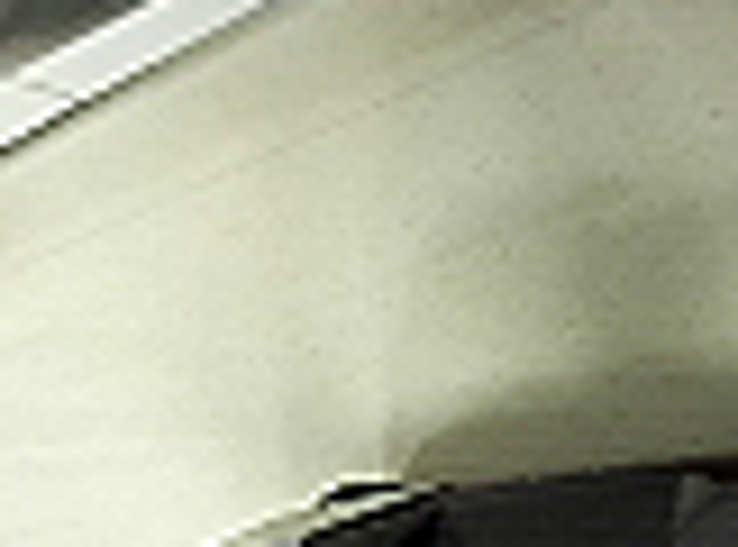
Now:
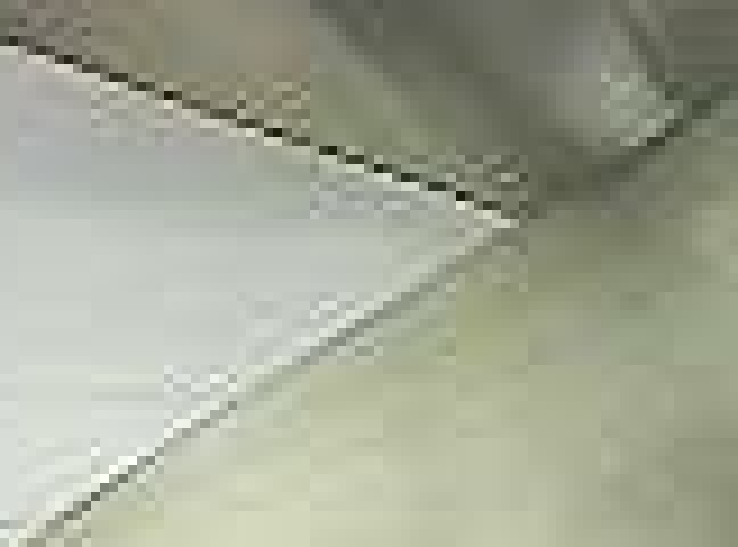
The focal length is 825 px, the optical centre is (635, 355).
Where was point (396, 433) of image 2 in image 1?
[258, 161]
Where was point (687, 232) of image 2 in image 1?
out of view
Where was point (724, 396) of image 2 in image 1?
[593, 139]
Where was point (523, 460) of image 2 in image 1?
[388, 193]
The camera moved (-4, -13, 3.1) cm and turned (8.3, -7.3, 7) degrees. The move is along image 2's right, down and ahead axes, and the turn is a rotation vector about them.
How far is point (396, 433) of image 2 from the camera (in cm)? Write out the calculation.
Match in image 1: (258, 161)
Lens distortion: small
Corrected for the turn = (258, 161) rotated by (-8.3, 7.3, -7) degrees = (372, 328)
Parallax in y = 328 - 433 = -105 px
Pixels from centre = 328 - 355 = -27 px
Depth = (focal length * move down - pixels from centre * move ahead) / parallax = (825 * (-13) - (-27) * 3.1) / (-105) = (-10725 - (-83.7)) / (-105) = -10641.3 / (-105) = 101.3 cm
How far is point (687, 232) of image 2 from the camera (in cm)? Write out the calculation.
Match in image 1: out of view, so can't triangulate
Depth by eye: about 80.5 cm
